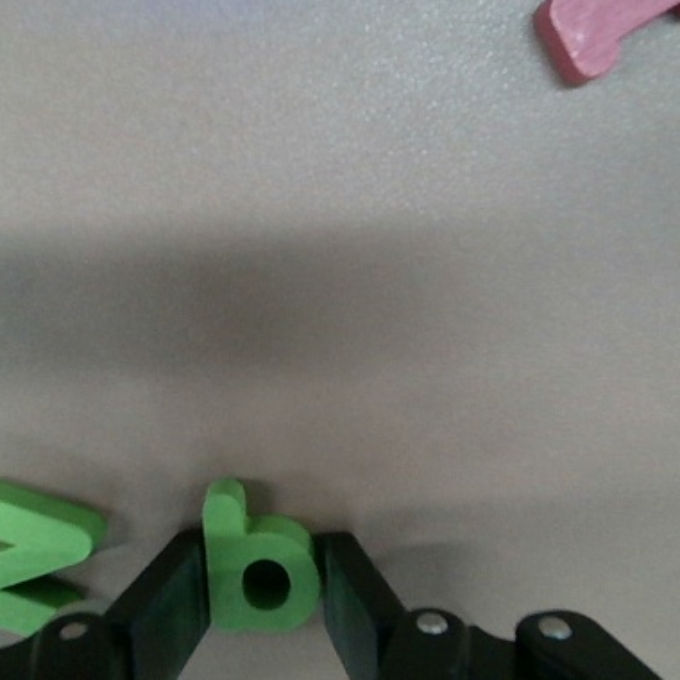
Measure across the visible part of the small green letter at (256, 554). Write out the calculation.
Actual size ≈ 2.2 cm
Edges: (206, 559), (313, 550)
Size in pixels = √((313 − 206)² + (559 − 550)²) = 107 px
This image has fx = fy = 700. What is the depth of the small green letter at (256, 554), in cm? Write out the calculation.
Distance = focal length × actual size ÷ size in pixels = 700 × 2.2 ÷ 107 = 14.4 cm
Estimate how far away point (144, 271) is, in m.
0.14
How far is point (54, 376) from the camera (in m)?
0.15
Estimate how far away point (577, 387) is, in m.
0.14
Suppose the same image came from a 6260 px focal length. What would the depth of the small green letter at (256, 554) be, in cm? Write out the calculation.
Distance = focal length × actual size ÷ size in pixels = 6260 × 2.2 ÷ 107 = 128.7 cm
